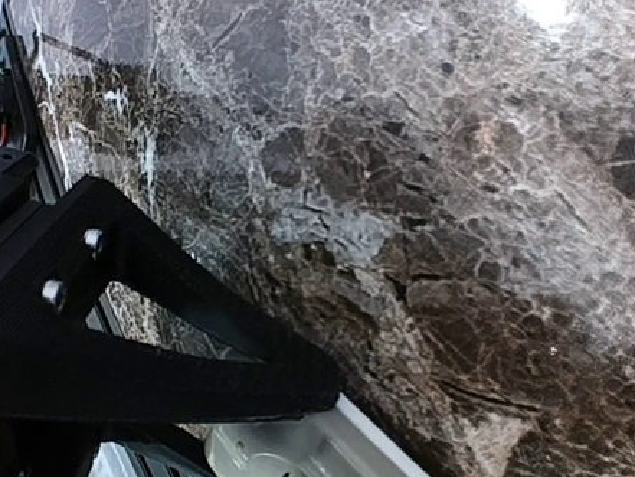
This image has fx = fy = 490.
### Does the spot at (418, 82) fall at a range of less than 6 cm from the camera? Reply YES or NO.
NO

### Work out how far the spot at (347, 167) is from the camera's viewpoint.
11.2 cm

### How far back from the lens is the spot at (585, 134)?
7.3 cm

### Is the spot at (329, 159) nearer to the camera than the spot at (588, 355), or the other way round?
The spot at (588, 355)

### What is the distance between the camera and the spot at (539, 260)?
8.1 cm

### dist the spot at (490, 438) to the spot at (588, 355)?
2.7 cm

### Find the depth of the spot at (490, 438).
8.8 cm

